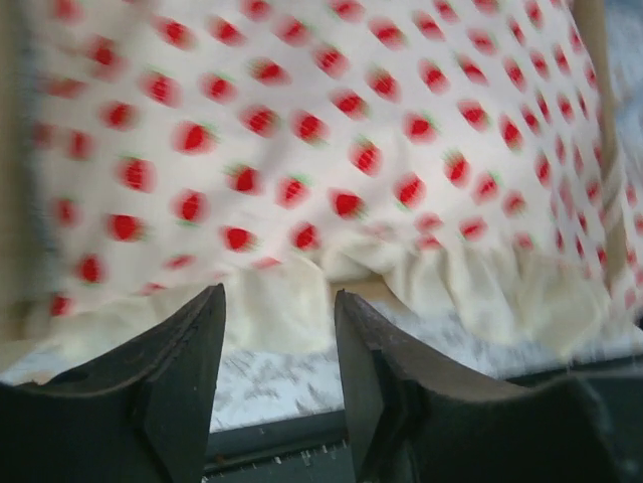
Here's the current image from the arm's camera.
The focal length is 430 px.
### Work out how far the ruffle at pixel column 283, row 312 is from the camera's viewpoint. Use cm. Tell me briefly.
Estimated at 27.3 cm.

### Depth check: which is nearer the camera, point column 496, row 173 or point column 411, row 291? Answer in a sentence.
Point column 496, row 173 is nearer the lens.

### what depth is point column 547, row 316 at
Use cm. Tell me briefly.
Depth: 37.3 cm.

